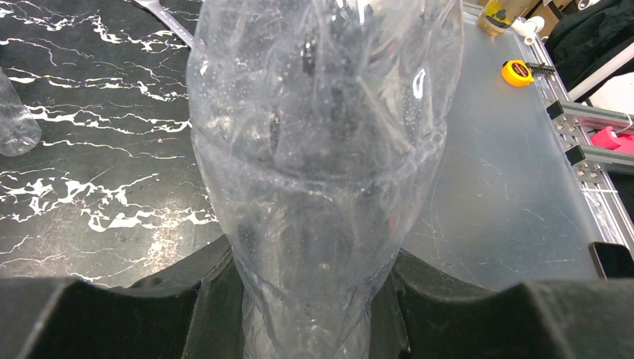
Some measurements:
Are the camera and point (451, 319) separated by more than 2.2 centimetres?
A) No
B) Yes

B) Yes

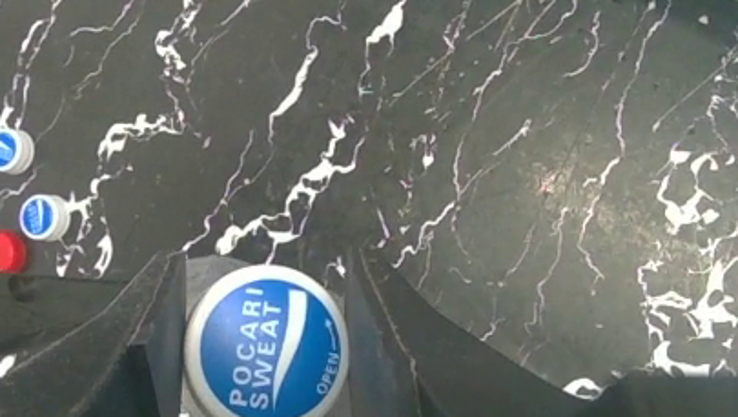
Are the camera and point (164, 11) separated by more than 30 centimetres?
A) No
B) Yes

B) Yes

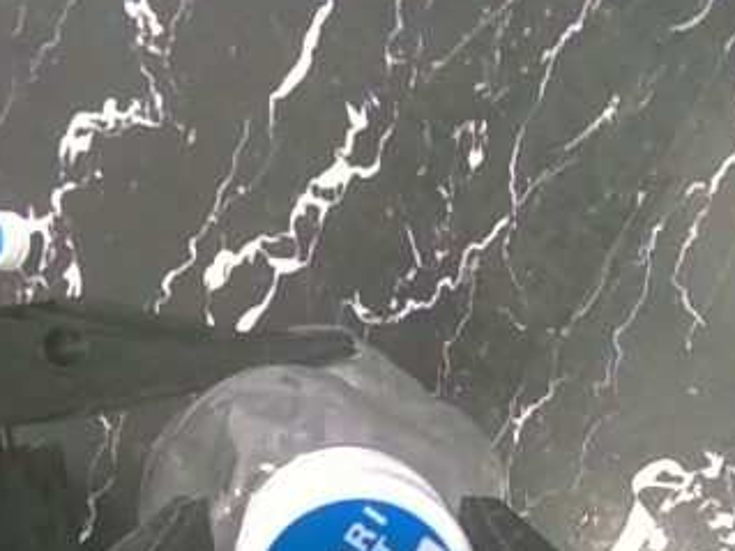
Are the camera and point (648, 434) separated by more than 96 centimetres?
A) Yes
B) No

B) No

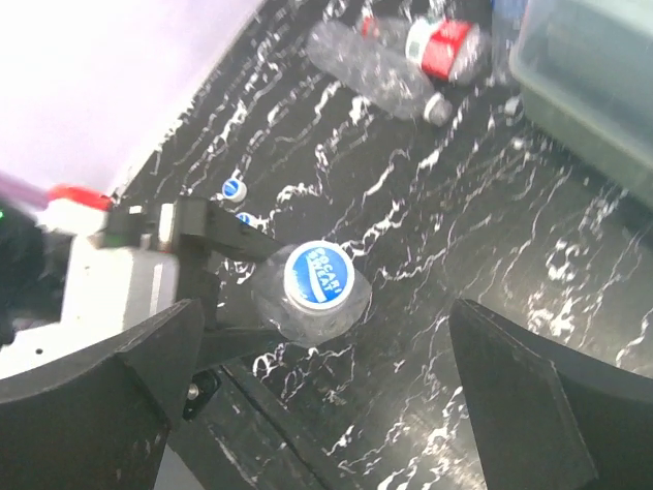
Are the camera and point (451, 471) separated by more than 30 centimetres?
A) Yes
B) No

A) Yes

